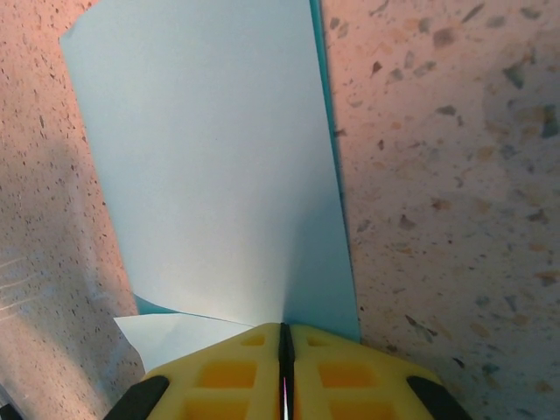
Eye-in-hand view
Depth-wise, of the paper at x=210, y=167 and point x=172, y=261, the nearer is the paper at x=210, y=167.
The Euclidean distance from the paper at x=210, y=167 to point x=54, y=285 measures 16.4 centimetres.
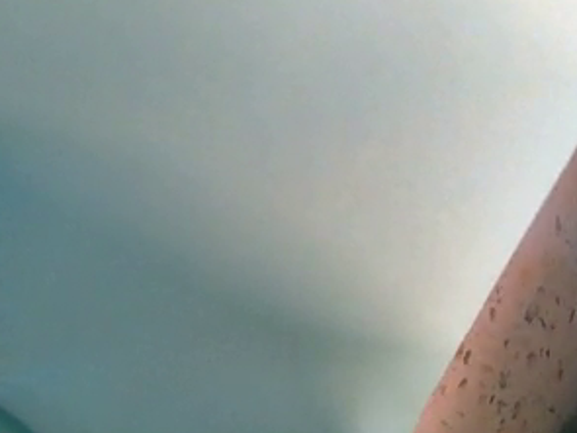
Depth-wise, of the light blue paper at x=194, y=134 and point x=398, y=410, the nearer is the light blue paper at x=194, y=134.
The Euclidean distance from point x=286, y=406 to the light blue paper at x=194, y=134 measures 3.2 centimetres.
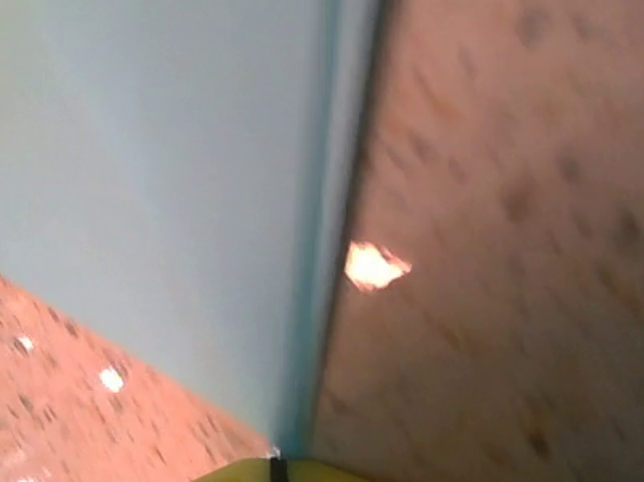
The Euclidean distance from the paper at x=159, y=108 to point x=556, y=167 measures 5.1 centimetres.
